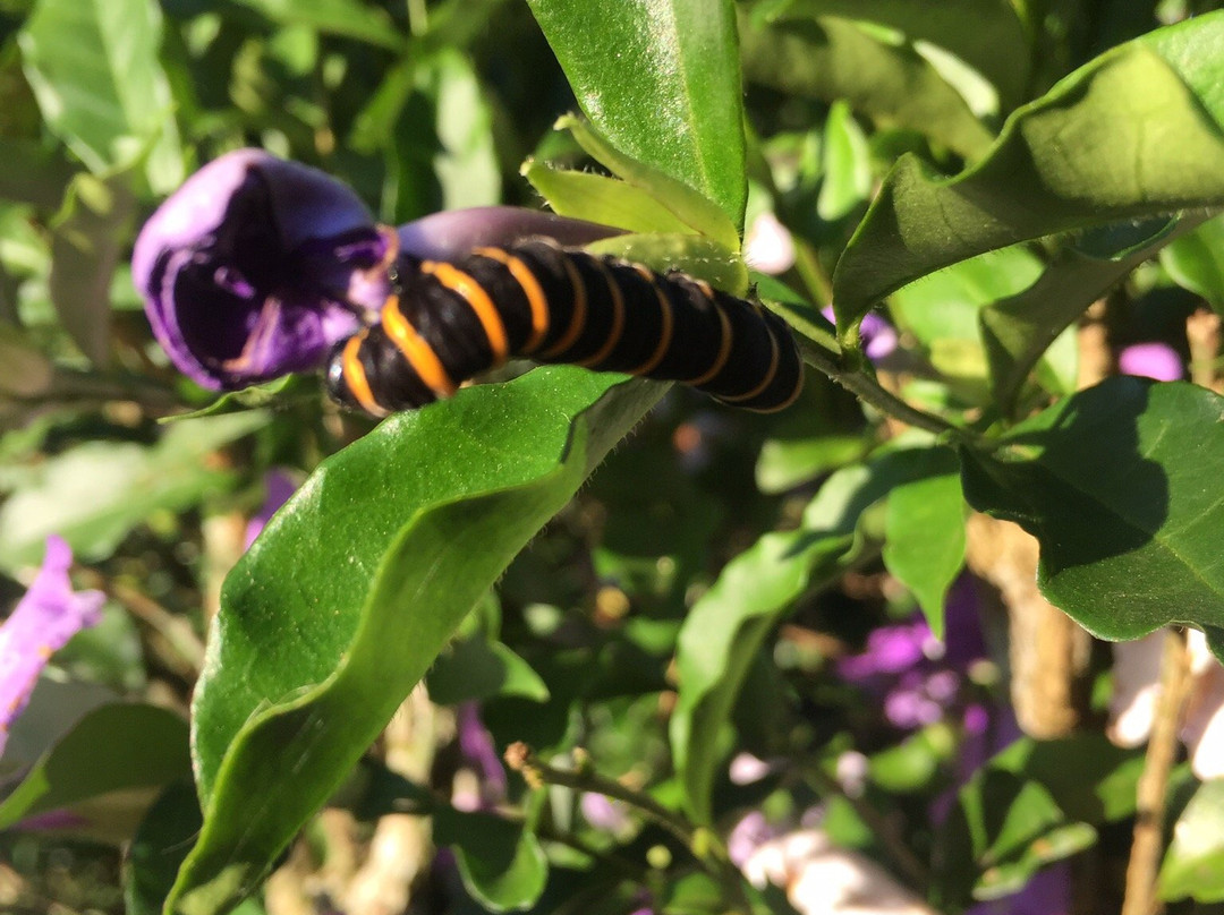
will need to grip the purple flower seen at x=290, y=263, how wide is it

20 mm

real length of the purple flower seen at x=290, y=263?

44 mm

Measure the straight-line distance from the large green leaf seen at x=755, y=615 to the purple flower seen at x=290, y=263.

56 mm

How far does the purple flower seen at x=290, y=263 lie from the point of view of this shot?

158 mm

